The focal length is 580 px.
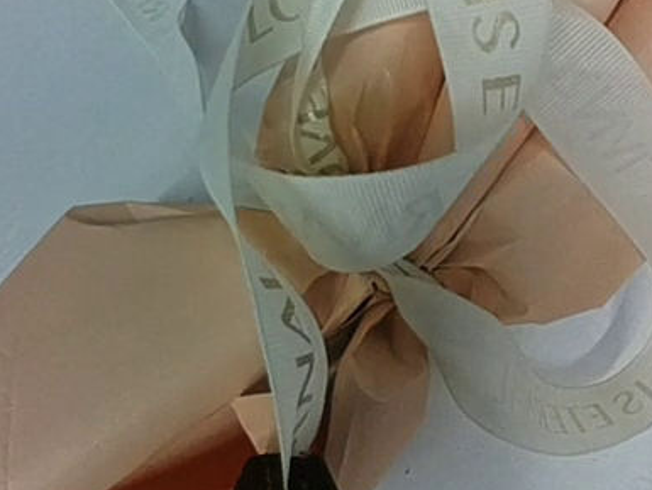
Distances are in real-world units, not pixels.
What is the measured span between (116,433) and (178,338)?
2.2 centimetres

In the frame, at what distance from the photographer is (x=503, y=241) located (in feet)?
0.450

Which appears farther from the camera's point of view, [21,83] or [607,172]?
[21,83]

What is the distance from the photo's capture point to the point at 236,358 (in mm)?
109

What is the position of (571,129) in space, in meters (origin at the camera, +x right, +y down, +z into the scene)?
(0.051, -0.023, 0.112)

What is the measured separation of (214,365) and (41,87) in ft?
0.453

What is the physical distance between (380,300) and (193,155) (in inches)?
3.31

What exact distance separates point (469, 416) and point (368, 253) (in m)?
0.091

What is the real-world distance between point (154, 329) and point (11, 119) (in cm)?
12.5

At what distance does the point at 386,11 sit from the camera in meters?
0.105

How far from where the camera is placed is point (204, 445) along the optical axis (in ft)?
0.365

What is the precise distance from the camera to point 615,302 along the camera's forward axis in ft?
0.643

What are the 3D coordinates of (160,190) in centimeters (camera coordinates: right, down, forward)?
(-5.4, -1.7, 18.5)

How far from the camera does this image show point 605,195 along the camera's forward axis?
0.121 m

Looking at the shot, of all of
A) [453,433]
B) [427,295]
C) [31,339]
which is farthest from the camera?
[453,433]

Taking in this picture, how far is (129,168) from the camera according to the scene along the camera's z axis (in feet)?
0.607

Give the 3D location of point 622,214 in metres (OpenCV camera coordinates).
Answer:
(0.068, -0.006, 0.123)

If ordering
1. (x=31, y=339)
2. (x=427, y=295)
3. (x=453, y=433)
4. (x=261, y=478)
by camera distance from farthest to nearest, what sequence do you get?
(x=453, y=433), (x=427, y=295), (x=31, y=339), (x=261, y=478)

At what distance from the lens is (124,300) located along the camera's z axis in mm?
110

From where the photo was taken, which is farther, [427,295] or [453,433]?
[453,433]

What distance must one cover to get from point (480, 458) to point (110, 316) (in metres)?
0.130

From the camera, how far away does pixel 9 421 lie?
0.307 ft

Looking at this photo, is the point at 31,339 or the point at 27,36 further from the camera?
the point at 27,36
